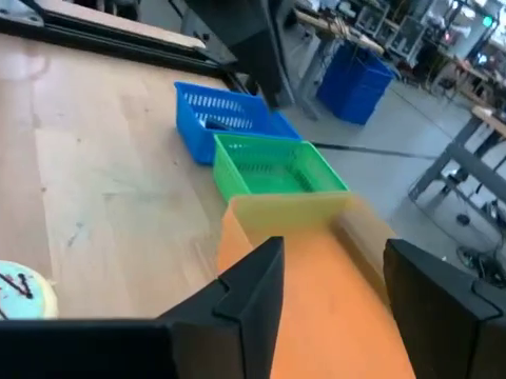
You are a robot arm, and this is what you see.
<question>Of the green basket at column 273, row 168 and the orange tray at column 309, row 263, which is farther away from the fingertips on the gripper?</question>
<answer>the green basket</answer>
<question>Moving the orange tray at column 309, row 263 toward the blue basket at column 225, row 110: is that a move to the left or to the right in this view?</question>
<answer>left</answer>
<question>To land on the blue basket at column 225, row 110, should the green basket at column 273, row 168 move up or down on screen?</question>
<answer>up</answer>
